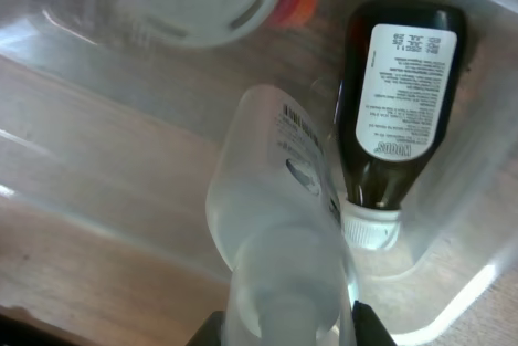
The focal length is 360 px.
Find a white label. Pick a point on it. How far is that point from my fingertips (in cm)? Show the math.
Where the fingertips would meet: at (269, 329), depth ≈ 9.5 cm
White label: at (410, 55), depth ≈ 14.9 cm
Ahead = object depth − fingertip depth = 14.9 − 9.5 = 5.4 cm
Right of the fingertips ≈ 5.9 cm
Down from the fingertips ≈ -9.4 cm
Total distance = √(ahead² + right² + down²) = √(5.4² + 5.9² + (-9.4)²) = 12.3 cm
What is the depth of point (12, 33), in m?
0.22
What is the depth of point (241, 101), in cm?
21.1
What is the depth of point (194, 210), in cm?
25.5
